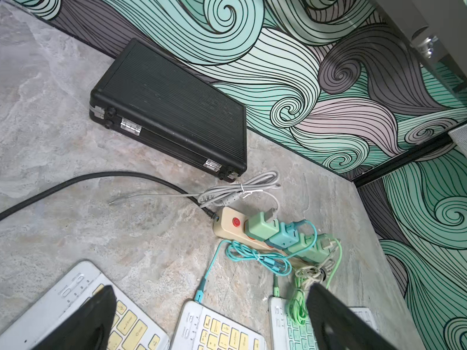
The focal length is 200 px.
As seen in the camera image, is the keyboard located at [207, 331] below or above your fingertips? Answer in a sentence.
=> The keyboard located at [207, 331] appears below the fingertips in the camera image.
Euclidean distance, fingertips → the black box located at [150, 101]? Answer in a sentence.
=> The gap is 333 mm.
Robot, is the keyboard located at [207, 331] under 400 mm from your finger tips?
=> yes
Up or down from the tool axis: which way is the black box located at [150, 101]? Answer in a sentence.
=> It's up in the gripper's frame.
